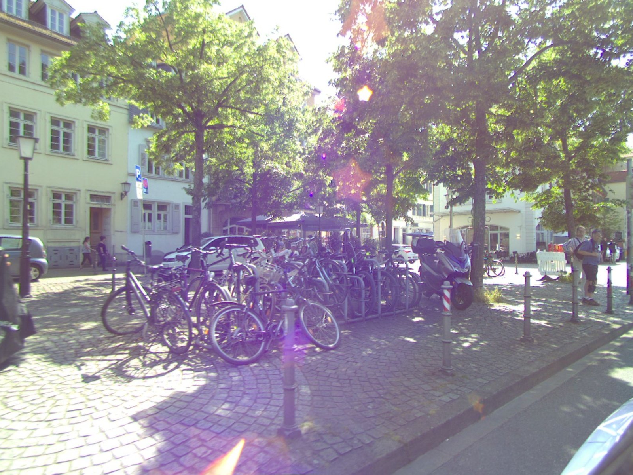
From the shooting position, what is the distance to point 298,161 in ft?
38.2

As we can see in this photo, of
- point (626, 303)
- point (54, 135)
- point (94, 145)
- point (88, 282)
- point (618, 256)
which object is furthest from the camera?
point (618, 256)

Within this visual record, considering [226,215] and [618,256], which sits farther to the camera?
[618,256]

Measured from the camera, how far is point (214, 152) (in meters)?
10.5

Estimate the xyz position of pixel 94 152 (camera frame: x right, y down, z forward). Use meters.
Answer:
(-11.72, -4.33, 20.07)

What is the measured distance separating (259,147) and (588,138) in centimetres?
1077

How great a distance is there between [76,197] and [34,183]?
1924mm

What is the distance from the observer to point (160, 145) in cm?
1098

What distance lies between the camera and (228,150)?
1155 centimetres

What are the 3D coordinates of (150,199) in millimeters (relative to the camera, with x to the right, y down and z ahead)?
(-9717, -2128, 22390)

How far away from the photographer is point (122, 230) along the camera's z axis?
2109cm

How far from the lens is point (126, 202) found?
2125cm

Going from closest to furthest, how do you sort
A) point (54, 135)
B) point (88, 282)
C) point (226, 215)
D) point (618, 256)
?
point (88, 282)
point (54, 135)
point (226, 215)
point (618, 256)

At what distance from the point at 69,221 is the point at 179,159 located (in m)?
11.6

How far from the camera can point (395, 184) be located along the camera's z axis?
18374 millimetres

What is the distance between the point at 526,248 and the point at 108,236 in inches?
1214

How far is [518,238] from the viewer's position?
33370 mm

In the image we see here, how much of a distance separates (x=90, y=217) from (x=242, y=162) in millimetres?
13827

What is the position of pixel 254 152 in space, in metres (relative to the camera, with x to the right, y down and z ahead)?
(-1.87, -2.44, 11.55)

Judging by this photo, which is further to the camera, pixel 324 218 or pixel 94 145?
pixel 324 218

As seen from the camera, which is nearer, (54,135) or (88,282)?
(88,282)

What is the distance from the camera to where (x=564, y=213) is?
14433 mm

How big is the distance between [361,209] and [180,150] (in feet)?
48.6
